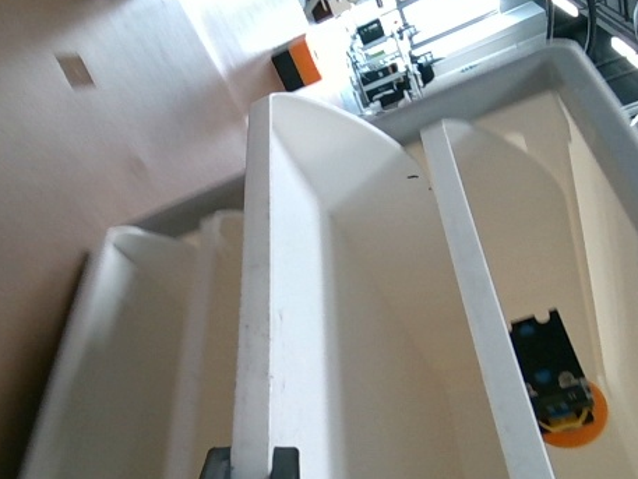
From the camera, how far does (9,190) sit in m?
0.29

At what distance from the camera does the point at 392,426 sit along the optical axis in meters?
0.26

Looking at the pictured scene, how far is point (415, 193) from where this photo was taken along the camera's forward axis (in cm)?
29.0

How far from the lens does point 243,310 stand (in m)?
0.17

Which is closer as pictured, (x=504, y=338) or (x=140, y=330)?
(x=504, y=338)

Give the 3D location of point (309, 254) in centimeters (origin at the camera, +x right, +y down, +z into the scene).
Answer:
(-0.5, 0.7, 25.4)

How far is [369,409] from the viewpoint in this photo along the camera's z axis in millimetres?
251

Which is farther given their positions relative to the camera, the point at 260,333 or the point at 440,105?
the point at 440,105

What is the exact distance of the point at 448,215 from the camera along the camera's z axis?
233 mm

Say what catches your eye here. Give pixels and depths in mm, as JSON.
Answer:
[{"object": "white wall", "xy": [263, 327], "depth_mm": 165}]

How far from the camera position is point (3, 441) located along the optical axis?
0.755 feet

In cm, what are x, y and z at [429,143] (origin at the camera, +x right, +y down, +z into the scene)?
(5.3, -4.7, 27.1)

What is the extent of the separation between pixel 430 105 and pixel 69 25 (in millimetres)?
282

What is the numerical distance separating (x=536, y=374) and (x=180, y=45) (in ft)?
1.65

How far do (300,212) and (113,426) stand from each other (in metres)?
0.14

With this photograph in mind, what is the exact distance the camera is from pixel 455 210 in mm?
234

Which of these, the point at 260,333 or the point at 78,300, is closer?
the point at 260,333

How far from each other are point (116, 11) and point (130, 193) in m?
0.18
